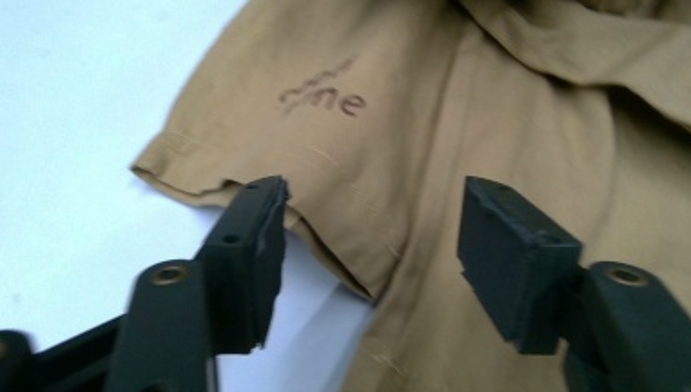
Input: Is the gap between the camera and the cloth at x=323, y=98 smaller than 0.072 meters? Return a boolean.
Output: False
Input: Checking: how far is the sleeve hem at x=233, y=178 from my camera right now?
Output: 0.125 meters.
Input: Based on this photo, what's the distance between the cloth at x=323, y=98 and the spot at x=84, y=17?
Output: 0.183 meters.
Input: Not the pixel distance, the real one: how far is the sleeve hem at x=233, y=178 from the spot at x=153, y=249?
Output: 0.049 meters.
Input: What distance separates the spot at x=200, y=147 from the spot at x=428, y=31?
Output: 0.105 meters.
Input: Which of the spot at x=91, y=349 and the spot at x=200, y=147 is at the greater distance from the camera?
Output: The spot at x=200, y=147.
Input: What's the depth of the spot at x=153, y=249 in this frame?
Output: 0.146 meters.
